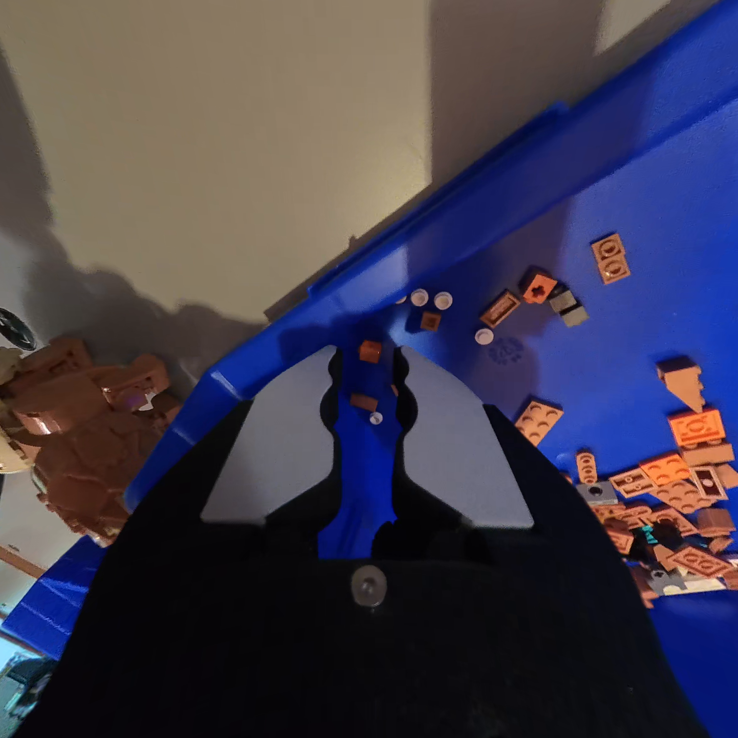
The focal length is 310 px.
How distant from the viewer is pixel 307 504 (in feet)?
0.224

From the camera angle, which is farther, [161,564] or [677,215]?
[677,215]

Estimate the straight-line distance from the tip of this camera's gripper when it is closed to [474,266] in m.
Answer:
0.058

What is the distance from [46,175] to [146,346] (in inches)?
3.85

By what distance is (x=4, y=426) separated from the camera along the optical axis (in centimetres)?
16.3

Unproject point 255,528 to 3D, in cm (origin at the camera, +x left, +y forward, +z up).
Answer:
(2.3, 6.2, -3.2)

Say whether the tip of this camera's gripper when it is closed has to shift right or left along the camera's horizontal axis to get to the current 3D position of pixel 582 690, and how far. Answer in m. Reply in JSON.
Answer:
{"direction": "right", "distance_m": 0.028}

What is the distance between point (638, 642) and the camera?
4.8 cm

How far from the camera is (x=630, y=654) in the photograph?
0.154 ft

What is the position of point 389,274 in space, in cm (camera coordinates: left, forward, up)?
(-0.6, 9.1, 2.8)

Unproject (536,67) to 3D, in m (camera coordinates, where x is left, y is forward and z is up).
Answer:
(-0.052, 0.096, 0.094)

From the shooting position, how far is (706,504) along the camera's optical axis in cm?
15.7

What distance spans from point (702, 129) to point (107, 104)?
0.715 feet

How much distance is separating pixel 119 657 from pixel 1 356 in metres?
0.223

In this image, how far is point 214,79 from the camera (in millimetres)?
118

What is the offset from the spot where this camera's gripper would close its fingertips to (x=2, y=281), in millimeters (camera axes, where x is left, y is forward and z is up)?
(242, 60, 50)

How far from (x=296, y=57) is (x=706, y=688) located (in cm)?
35.4

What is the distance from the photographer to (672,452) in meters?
0.151

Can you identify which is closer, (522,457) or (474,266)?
(522,457)

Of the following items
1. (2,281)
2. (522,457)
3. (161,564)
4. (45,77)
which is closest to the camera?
(161,564)

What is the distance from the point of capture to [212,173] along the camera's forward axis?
0.137m

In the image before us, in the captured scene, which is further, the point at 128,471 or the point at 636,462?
the point at 636,462

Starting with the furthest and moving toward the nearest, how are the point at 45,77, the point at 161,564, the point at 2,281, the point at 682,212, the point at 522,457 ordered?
the point at 2,281, the point at 45,77, the point at 682,212, the point at 522,457, the point at 161,564

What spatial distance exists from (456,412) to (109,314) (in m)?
0.224

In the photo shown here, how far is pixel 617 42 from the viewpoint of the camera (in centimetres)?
9.0

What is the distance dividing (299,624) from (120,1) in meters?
0.199

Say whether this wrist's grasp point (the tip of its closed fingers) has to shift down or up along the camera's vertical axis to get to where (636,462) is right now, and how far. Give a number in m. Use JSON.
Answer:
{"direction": "down", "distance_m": 0.057}
